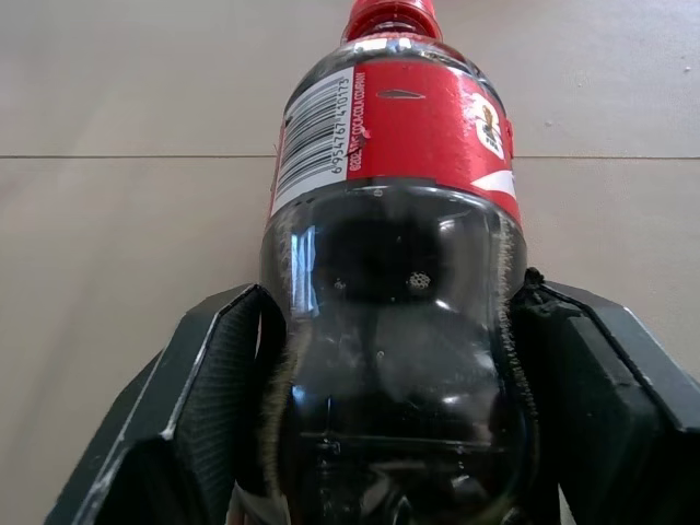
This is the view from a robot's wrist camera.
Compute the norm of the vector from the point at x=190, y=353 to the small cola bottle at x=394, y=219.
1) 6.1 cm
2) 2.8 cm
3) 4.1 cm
3
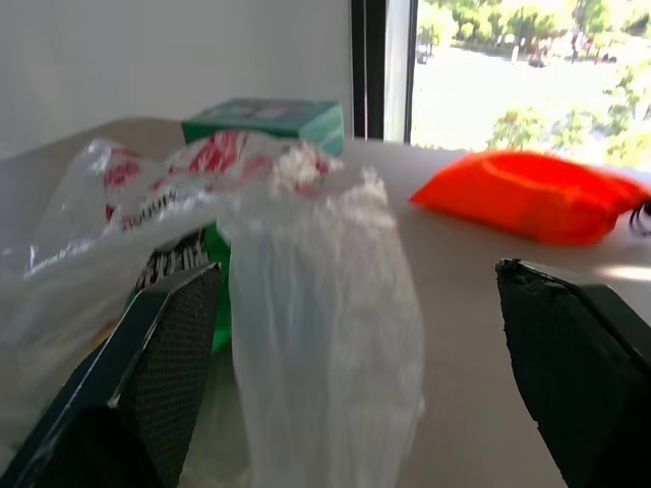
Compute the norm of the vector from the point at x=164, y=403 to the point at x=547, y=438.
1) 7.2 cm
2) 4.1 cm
1
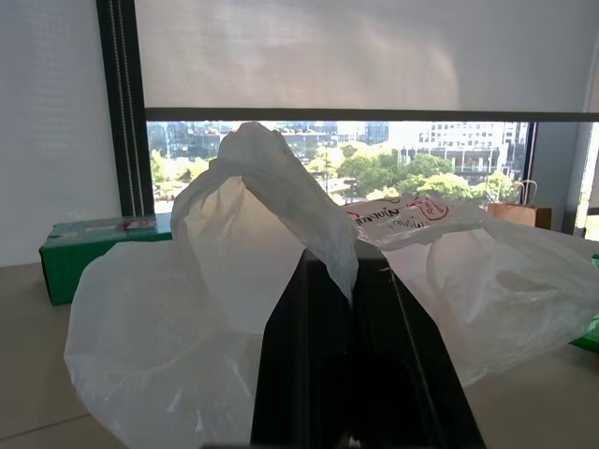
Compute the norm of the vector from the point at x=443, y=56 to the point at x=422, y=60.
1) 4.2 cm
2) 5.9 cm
2
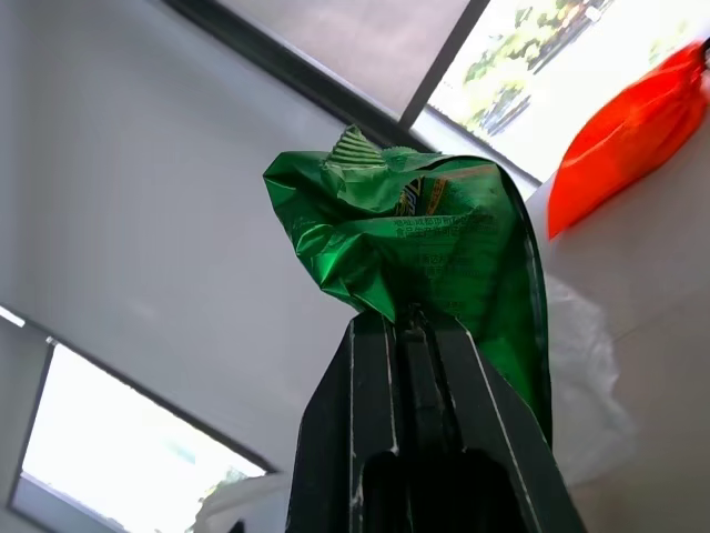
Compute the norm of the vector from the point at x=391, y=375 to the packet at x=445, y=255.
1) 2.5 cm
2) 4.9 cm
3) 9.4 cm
2
